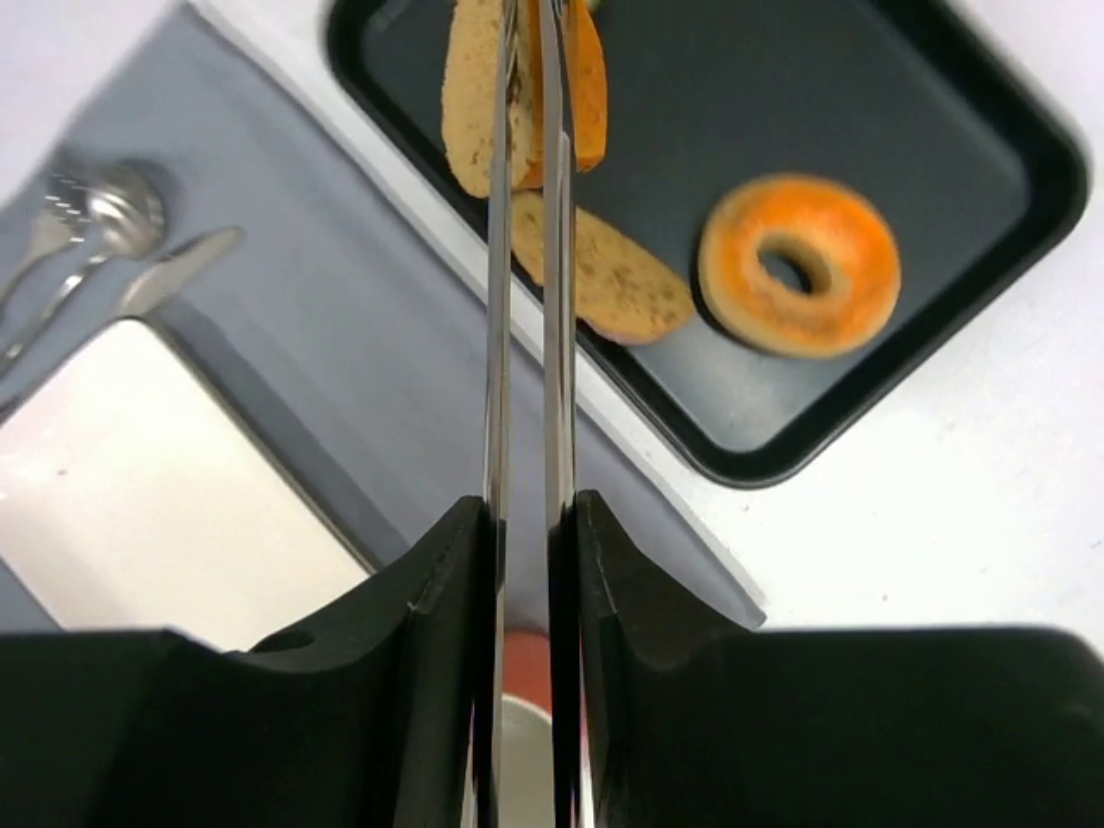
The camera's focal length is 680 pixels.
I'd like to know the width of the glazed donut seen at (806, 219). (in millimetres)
My estimate is 92 mm.
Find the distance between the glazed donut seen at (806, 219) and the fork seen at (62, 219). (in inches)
It comes to 15.8 in.
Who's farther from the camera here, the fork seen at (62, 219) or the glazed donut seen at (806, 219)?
My answer is the fork.
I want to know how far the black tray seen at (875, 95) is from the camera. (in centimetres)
It's about 34.7 cm away.
